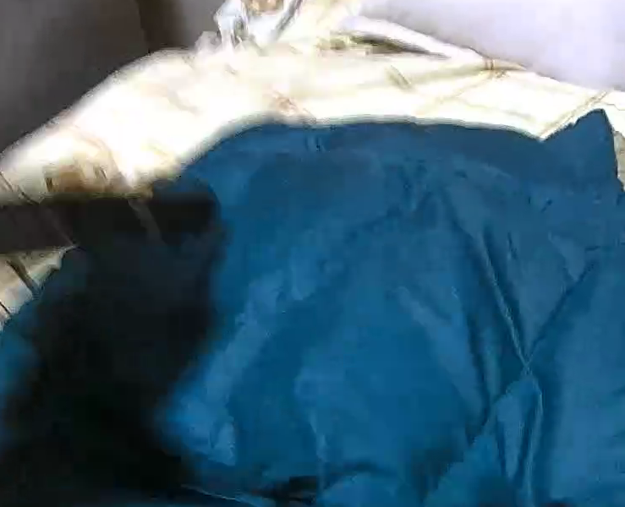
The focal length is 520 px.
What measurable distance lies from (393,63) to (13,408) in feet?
1.633

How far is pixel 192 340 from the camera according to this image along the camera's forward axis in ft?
0.623

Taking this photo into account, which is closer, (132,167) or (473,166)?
(473,166)

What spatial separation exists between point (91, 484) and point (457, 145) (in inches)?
9.69

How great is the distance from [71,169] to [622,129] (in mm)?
507

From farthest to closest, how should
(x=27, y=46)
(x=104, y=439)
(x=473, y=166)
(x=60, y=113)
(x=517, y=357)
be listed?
(x=60, y=113) > (x=27, y=46) > (x=473, y=166) > (x=104, y=439) > (x=517, y=357)

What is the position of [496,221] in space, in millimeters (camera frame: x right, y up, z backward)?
(71, 14, -196)

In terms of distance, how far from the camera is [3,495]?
0.541 feet

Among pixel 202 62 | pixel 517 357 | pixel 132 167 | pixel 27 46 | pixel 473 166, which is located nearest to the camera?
pixel 517 357

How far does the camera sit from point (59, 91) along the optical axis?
4.015 ft

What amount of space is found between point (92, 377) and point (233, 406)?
0.226 ft

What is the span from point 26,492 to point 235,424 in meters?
0.094

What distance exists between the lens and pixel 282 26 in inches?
32.81

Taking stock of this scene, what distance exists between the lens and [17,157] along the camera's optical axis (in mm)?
587

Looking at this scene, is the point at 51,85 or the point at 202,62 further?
the point at 51,85

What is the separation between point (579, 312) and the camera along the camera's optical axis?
0.155 meters

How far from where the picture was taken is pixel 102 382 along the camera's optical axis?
190 mm

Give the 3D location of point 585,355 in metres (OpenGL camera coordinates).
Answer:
(0.084, -0.029, -0.142)

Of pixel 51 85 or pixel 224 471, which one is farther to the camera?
pixel 51 85

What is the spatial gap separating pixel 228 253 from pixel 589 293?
13.8cm

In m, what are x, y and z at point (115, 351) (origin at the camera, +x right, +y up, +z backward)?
(-0.080, -0.035, -0.195)

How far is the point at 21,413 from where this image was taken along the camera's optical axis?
0.193 meters

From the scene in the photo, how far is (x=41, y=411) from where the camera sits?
0.191 meters
